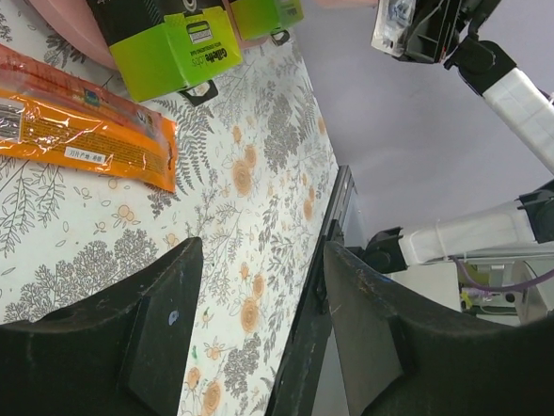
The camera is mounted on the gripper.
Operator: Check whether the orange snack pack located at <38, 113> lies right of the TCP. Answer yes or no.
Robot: No.
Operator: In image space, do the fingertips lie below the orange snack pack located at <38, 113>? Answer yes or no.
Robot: Yes.
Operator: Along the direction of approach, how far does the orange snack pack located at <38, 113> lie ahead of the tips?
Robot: Something like 10.6 centimeters.
